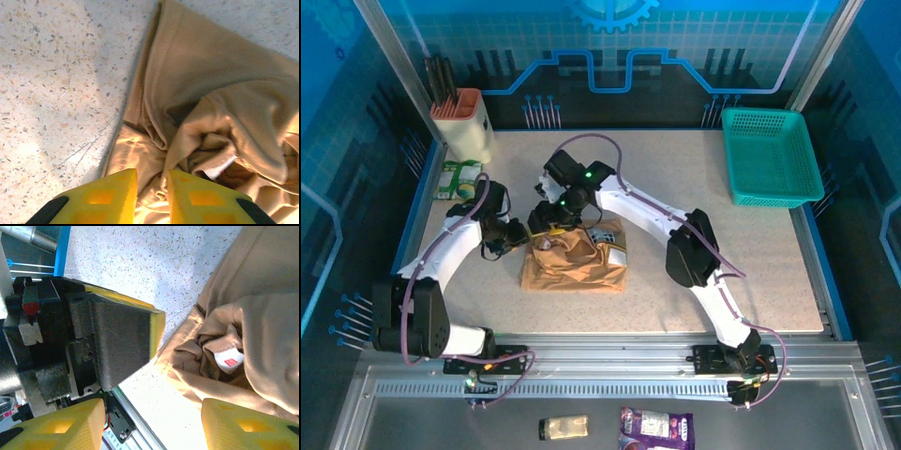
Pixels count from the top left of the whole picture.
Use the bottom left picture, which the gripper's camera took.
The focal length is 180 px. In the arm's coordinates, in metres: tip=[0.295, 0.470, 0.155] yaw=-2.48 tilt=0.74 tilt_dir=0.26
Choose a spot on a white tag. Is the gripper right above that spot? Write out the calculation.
White tag: at (228, 359)
Spot straight below the gripper: (216, 365)
Gap right in the image ≈ 0.011 m
Gap up in the image ≈ 0.009 m
Image right, in the arm's axes = (cos(yaw), sin(yaw)) = (cos(-2.48), sin(-2.48)) = (-0.789, -0.614)
Image up, in the arm's axes = (-sin(yaw), cos(yaw)) = (0.614, -0.789)
Move = gap right × image right + gap up × image up = 0.011 × (-0.789, -0.614) + 0.009 × (0.614, -0.789) = (-0.003, -0.014) m
Target = tip + move = (0.295, 0.470) + (-0.003, -0.014) = (0.292, 0.456) m
Length of the move = √((-0.003)² + (-0.014)²) = 0.014 m
Lined up (within 0.02 m)? 0.014 < 0.02, so yes
